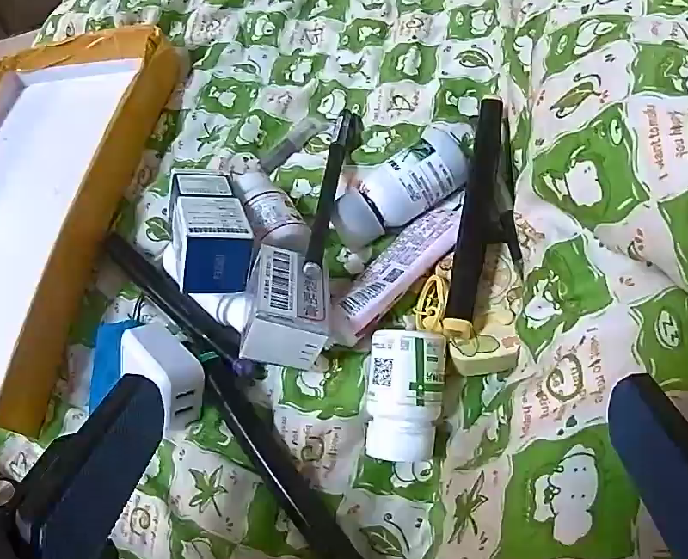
1. In this picture, how far from the camera is the point at [490, 382] in mm?
The range from the camera to the point at [490, 382] is 237 mm.
2. distance from the point at [490, 382] to the point at [113, 73] in mm?
The direct distance between the point at [490, 382] and the point at [113, 73] works out to 397 mm.
3. Which is more close to camera, the point at [113, 73] or the point at [451, 60]?
Comparing how far the point at [113, 73] and the point at [451, 60] are from the camera, the nearer is the point at [451, 60].
4. Between the point at [369, 162] and the point at [387, 481], how far is it in mm?
The distance of the point at [387, 481] from the point at [369, 162] is about 175 mm.
5. Quick one: depth of the point at [369, 162] in mm?
The estimated depth of the point at [369, 162] from the camera is 299 mm.
6. How far does the camera sit from the point at [305, 523] in mm?
The camera sees the point at [305, 523] at a depth of 219 mm.
